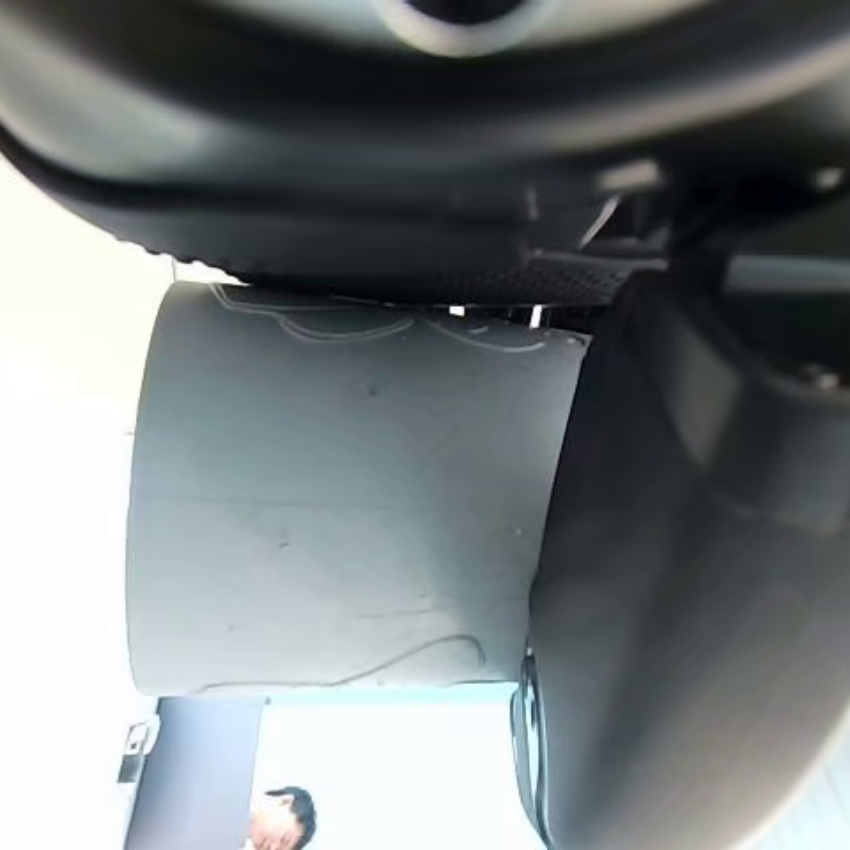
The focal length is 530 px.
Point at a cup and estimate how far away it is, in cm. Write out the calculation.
Pixel: (330, 516)
Opposite edges: (322, 684), (372, 308)
Size in the image = sqrt((372 - 322)^2 + (684 - 308)^2) = 379 px
Real size ≈ 5.2 cm
Depth = focal length * real size / size in the image = 530 * 5.2 / 379 = 7.3 cm
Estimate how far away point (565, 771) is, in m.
0.063
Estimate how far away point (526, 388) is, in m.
0.075
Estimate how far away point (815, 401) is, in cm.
3.7
